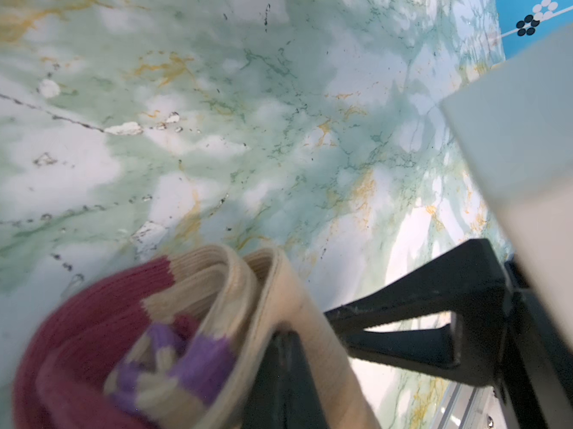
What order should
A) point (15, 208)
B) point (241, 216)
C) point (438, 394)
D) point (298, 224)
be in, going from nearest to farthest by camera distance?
point (15, 208)
point (241, 216)
point (298, 224)
point (438, 394)

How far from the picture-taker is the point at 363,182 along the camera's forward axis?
0.187 m

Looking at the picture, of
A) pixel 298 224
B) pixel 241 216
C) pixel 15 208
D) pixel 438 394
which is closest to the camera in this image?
pixel 15 208

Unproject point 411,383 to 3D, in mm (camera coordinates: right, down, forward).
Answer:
(88, 110, 219)

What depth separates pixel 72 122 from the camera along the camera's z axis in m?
0.085

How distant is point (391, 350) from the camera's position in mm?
131

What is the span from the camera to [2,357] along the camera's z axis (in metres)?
0.078

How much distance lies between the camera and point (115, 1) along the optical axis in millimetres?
91

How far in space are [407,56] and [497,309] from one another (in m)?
0.207

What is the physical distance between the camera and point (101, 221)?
3.59 inches

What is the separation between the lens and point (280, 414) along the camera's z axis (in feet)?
0.226

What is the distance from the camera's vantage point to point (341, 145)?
173 millimetres

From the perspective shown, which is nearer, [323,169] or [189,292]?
[189,292]

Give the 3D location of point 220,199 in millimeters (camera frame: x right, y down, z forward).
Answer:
(-27, -7, 119)

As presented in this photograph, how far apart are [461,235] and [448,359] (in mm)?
203

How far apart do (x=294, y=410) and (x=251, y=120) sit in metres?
0.103

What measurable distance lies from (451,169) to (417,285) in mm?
223

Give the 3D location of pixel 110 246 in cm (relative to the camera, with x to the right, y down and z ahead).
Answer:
(-5.7, 0.9, 9.3)

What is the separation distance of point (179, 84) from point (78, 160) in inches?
1.74

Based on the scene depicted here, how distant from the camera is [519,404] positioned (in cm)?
11.0

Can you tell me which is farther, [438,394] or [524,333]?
[438,394]

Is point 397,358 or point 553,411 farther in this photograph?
point 397,358

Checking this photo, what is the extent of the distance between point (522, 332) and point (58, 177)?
5.78 inches
